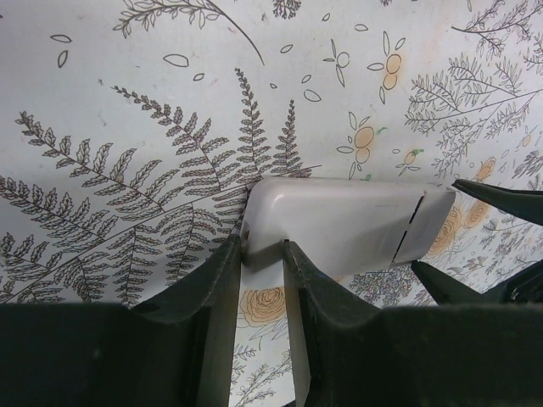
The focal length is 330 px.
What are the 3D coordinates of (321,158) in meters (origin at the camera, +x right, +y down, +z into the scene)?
(0.028, -0.023, 0.161)

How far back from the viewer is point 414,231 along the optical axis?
0.20 metres

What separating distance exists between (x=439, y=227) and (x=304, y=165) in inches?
4.29

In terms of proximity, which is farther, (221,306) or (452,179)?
(452,179)

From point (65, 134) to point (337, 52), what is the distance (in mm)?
110

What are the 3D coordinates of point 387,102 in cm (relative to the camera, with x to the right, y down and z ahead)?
(6.2, -5.3, 16.6)

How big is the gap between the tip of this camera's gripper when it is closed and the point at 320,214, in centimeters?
3.0

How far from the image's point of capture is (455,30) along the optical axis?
0.552 ft

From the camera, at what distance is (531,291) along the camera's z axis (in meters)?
0.40

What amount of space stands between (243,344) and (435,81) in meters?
0.18

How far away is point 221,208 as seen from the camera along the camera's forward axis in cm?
14.6

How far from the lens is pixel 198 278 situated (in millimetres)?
96

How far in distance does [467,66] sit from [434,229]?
0.313 ft

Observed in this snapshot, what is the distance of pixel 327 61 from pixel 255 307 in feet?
0.42

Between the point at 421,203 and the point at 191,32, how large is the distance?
147 millimetres

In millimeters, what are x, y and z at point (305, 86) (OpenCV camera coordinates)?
(17, -51, 140)

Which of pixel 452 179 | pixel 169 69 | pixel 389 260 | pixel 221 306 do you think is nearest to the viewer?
pixel 221 306

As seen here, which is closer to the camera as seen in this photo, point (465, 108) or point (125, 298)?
point (125, 298)

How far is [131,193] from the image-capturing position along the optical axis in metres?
0.12

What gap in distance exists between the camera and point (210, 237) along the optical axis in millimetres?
150

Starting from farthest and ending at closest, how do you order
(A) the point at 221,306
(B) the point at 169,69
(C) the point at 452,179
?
(C) the point at 452,179, (B) the point at 169,69, (A) the point at 221,306

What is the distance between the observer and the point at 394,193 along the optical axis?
17.2 centimetres

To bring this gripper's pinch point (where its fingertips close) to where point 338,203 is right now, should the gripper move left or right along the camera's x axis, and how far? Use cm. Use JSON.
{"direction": "right", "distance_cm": 3.6}

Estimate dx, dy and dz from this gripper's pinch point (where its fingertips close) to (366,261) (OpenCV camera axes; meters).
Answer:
(0.058, 0.013, 0.036)

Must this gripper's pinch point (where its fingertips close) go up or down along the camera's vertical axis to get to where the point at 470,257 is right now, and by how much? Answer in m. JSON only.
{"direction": "down", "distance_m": 0.027}

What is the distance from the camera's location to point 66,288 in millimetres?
127

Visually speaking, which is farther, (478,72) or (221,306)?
(478,72)
